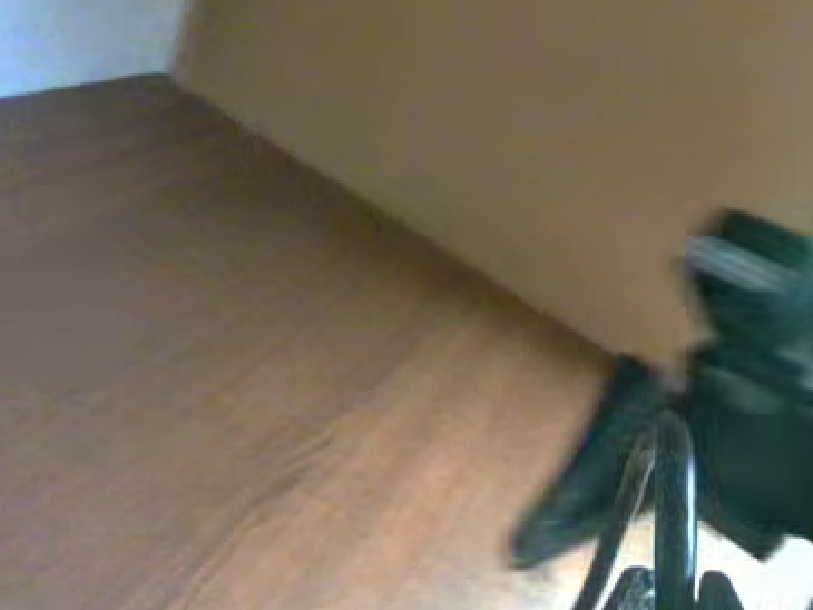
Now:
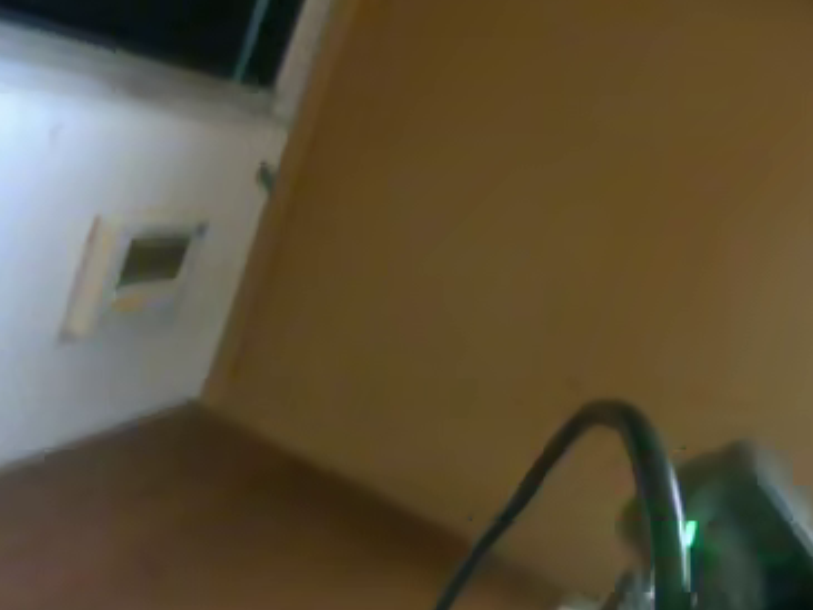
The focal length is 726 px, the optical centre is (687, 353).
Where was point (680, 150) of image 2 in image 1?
out of view
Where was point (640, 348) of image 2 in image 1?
[662, 72]
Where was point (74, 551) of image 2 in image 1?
[44, 205]
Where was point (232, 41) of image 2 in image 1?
out of view
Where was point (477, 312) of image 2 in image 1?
[483, 6]
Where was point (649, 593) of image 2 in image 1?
on the gripper
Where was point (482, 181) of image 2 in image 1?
out of view
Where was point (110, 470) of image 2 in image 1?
[73, 130]
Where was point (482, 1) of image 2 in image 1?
out of view
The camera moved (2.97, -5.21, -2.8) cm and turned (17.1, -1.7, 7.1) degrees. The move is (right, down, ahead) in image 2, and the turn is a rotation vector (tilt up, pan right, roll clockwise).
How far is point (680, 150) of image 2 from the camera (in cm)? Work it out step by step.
In image 1: out of view, so can't triangulate
Depth by eye ≈ 81.8 cm
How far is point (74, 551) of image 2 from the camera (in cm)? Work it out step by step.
In image 1: (44, 205)
Lens distortion: too large to triangulate
Depth by eye ≈ 63.2 cm
